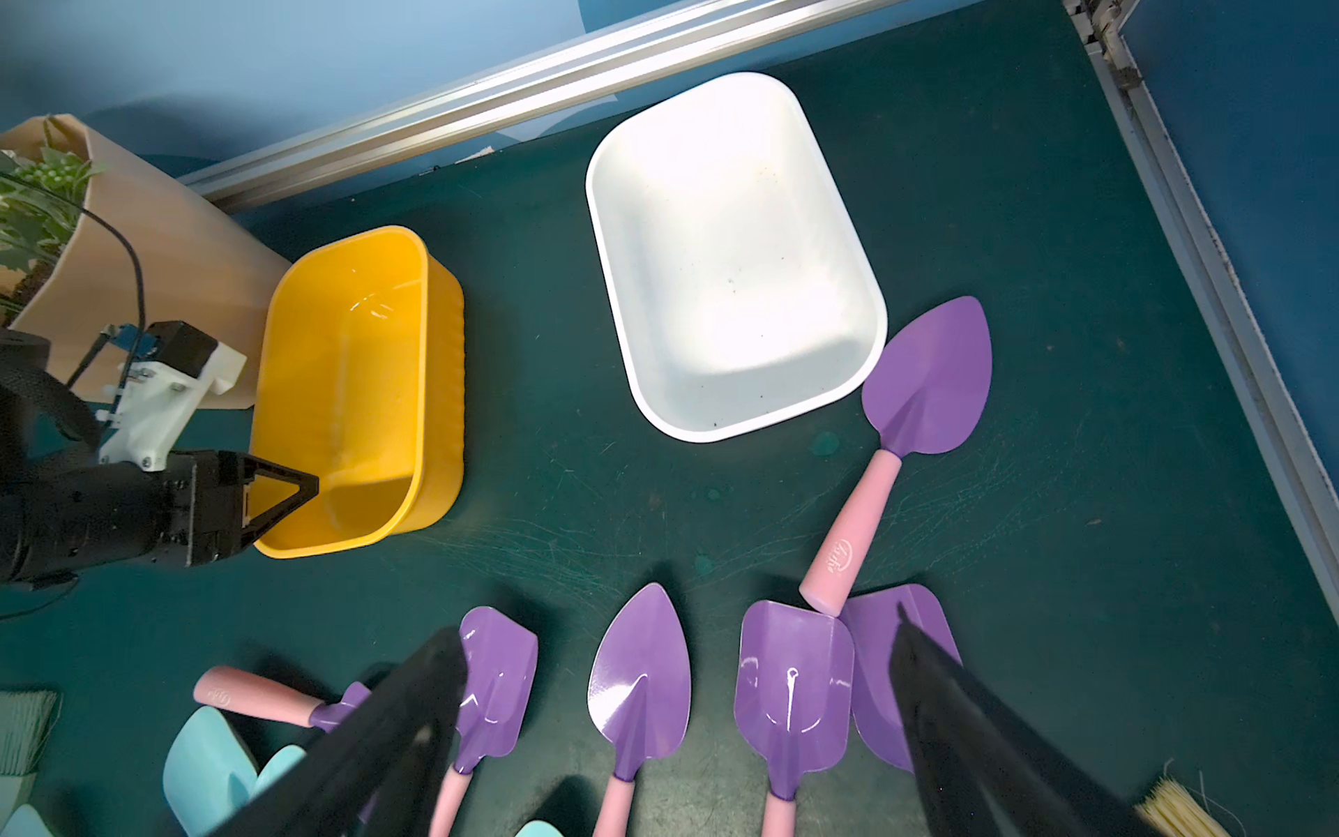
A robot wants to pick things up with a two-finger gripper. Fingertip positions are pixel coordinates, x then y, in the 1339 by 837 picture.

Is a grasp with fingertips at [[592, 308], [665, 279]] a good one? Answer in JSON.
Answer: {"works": true}

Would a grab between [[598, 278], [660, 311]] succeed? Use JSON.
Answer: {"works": false, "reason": "off_balance"}

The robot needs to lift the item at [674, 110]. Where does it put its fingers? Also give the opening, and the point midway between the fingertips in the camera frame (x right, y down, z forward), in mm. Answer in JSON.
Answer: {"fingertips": [[589, 270], [698, 227]], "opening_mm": 89, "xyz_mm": [-20, -105, 358]}

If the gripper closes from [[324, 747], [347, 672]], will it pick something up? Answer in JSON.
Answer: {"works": false, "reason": "slips"}

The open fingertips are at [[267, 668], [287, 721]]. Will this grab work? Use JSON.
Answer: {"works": false, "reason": "finger_hits_object"}

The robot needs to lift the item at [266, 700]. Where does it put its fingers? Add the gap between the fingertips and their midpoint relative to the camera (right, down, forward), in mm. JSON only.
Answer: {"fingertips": [[267, 727], [287, 662]], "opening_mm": 45, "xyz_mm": [-318, 225, 381]}

